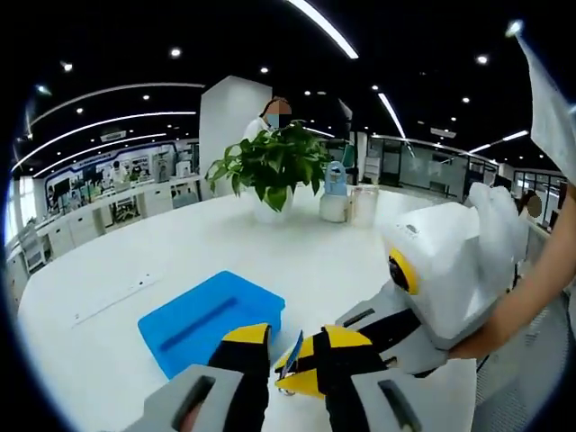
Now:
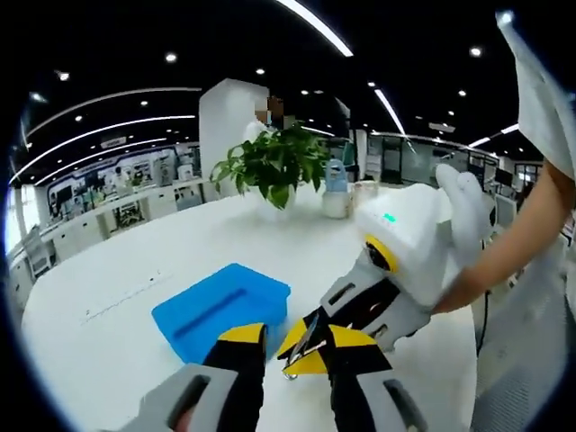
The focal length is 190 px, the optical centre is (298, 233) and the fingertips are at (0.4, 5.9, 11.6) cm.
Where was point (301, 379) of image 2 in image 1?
[297, 397]
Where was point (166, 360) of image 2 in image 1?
[152, 374]
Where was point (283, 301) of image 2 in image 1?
[277, 315]
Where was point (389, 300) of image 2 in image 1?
[407, 331]
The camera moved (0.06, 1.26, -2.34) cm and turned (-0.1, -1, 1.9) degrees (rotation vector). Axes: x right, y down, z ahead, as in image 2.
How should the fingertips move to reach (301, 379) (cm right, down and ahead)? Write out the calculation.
In image 1: (297, 397)
Lens distortion: too large to triangulate
Depth by eye ~ 16.7 cm
Right of the camera ~ 0.4 cm
Down from the camera ~ 16.4 cm
From the fingertips = (right, down, depth) - fingertips = (0.4, 16.4, 16.7) - (0.4, 5.9, 11.6) = (0.0, 10.5, 5.1) cm
Between the fingers? no
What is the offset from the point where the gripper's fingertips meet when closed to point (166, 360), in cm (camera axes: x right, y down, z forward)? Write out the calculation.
In image 1: (152, 374)
Lens distortion: too large to triangulate
Depth by eye ~ 16.2 cm
Right of the camera ~ -17.4 cm
Down from the camera ~ 16.8 cm
From the fingertips = (right, down, depth) - fingertips = (-17.4, 16.8, 16.2) - (0.4, 5.9, 11.6) = (-17.8, 10.9, 4.6) cm
Between the fingers? no
